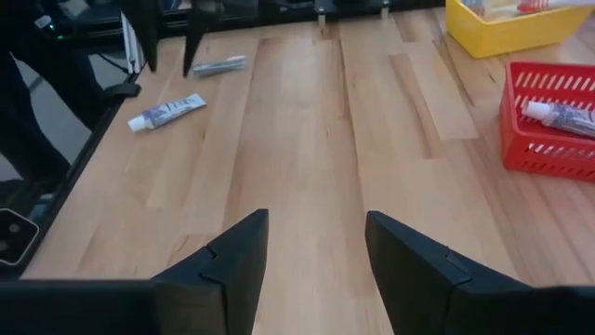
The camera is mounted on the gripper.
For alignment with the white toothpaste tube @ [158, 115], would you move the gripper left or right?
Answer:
Left
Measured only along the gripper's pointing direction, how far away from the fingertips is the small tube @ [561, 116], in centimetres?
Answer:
20.6 cm
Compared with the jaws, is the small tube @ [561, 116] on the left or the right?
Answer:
Right
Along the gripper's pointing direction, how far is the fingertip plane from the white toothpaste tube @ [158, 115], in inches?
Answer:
11.6 in
